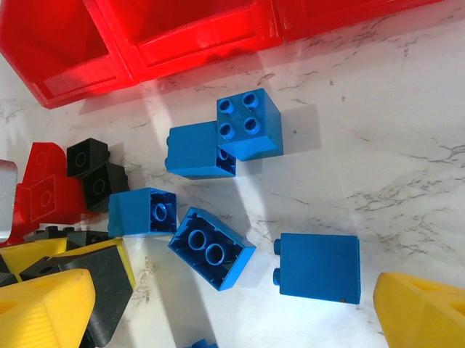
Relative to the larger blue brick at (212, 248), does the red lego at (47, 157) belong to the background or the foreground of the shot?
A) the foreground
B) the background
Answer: B)
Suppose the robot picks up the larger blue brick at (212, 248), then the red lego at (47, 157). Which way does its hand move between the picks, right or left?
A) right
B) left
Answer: B)
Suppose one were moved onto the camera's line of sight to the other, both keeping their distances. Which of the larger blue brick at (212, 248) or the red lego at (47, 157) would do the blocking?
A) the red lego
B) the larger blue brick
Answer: B)
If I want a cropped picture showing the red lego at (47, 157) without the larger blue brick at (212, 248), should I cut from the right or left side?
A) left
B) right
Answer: B)
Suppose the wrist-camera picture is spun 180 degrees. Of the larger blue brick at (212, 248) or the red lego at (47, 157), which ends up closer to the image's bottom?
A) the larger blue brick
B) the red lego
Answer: B)
